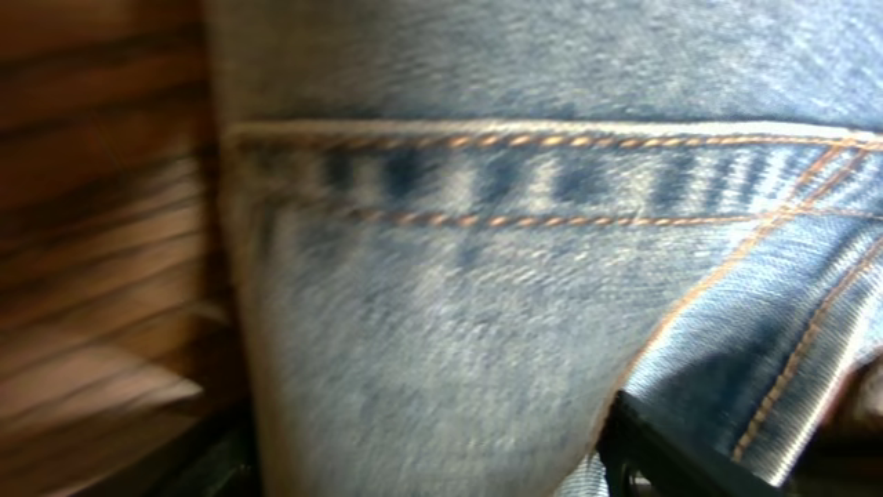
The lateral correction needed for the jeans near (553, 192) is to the right.
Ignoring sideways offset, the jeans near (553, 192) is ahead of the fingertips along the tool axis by 2.8 cm.
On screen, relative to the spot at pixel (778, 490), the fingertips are higher.
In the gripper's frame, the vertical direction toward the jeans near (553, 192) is up.
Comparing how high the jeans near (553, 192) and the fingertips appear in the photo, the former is higher.
